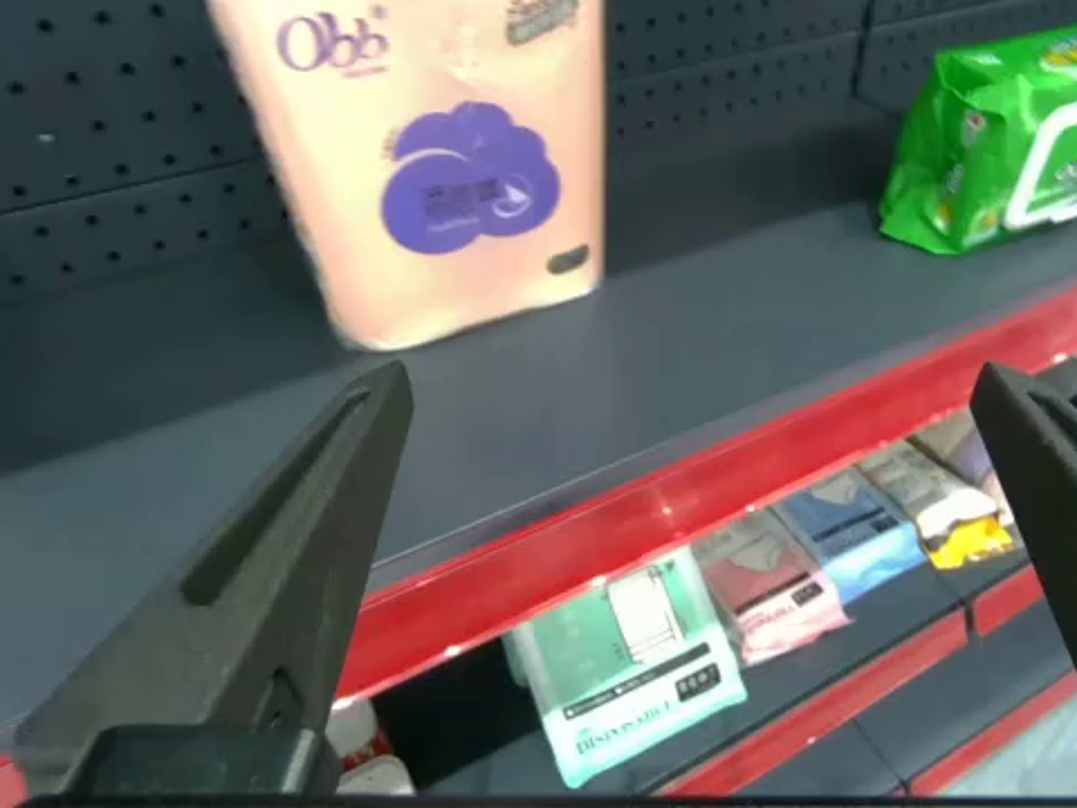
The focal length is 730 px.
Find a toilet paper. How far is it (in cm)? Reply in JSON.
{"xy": [452, 155], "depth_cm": 34.6}
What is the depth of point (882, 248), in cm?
46.3
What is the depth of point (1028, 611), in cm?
113.9
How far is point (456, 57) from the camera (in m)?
0.32
